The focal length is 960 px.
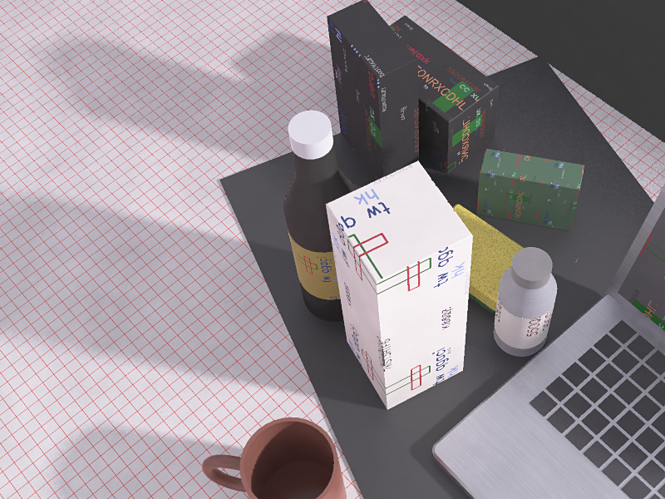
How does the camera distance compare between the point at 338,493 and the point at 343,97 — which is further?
the point at 343,97

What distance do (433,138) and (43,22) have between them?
18.91 inches

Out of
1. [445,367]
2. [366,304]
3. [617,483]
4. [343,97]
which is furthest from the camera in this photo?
[343,97]

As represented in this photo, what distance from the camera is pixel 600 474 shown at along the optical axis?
0.74 meters

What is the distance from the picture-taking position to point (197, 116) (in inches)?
38.80

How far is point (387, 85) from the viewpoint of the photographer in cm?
79.3

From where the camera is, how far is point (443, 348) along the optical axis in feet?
2.47

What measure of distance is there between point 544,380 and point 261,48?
474mm

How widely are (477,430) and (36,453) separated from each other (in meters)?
0.37

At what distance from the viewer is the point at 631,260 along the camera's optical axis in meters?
0.79

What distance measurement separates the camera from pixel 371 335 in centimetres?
71.6

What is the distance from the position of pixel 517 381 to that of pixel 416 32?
34.8 centimetres

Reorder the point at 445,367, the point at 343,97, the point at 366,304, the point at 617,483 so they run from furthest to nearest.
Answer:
the point at 343,97 → the point at 445,367 → the point at 617,483 → the point at 366,304

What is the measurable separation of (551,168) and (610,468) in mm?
256

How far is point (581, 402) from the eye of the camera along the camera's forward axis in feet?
2.53

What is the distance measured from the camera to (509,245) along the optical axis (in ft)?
2.76

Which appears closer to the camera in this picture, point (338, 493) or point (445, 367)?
point (338, 493)

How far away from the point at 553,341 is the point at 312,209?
244mm

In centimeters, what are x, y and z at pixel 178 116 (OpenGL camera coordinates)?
(-15.8, 13.7, -98.8)

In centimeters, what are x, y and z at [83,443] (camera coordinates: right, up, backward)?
(-20.8, -16.2, -80.5)

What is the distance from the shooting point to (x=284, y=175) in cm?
93.3

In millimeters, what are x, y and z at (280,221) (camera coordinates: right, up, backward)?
(-49, 26, -905)

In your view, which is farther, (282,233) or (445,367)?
(282,233)
